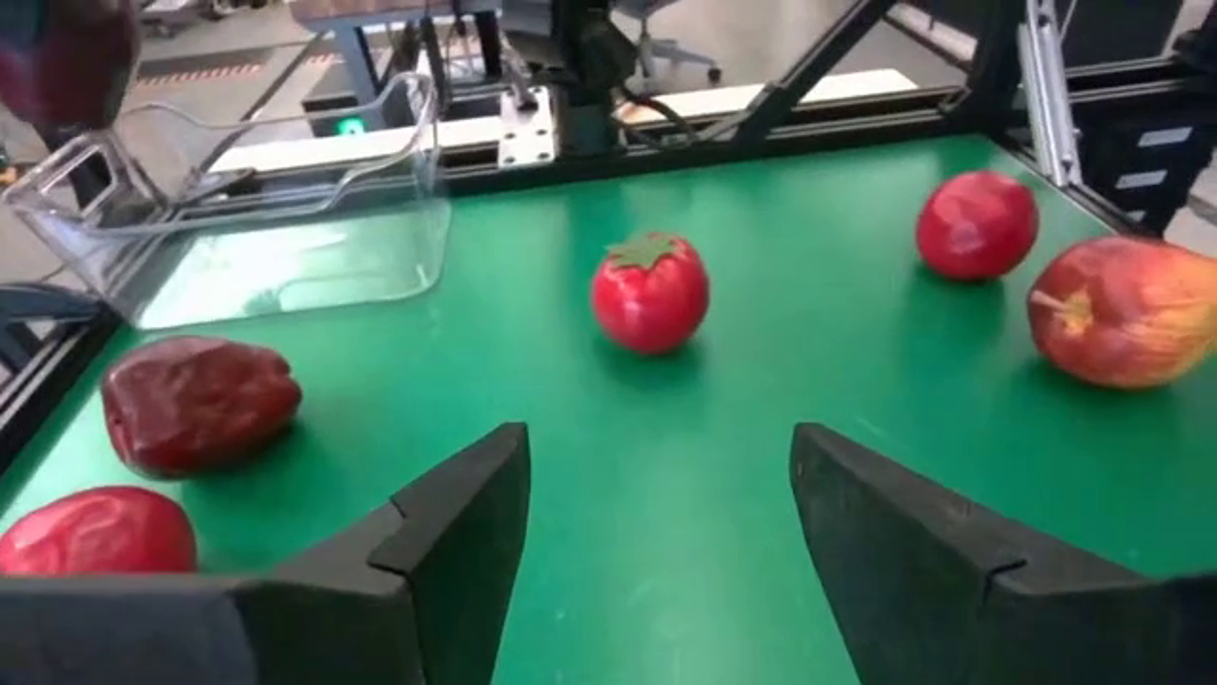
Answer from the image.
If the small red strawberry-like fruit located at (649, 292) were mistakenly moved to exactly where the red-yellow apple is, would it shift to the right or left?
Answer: Right.
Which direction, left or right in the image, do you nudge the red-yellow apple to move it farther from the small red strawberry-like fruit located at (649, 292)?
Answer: Right.
